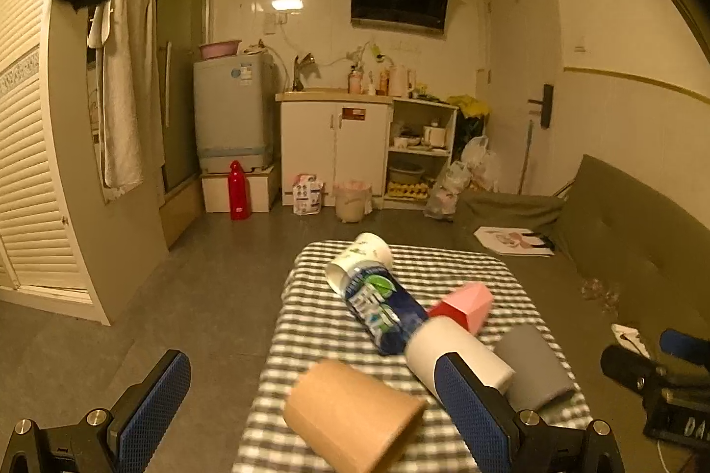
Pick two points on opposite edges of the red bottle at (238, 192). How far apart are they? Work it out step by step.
Real size ≈ 38.5 cm
Edges: (237, 160), (240, 220)
Apparent size = sqrt((240 - 237)^2 + (220 - 160)^2) = 60 px
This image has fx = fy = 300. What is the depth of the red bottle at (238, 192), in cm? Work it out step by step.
Distance from the camera = focal length * real size / apparent size = 300 * 38.5 / 60 = 192.5 cm
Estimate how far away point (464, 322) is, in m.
0.30
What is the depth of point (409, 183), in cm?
202.8
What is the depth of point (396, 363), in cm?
31.2
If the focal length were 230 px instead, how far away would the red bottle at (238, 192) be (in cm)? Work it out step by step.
Distance from the camera = focal length * real size / apparent size = 230 * 38.5 / 60 = 147.6 cm
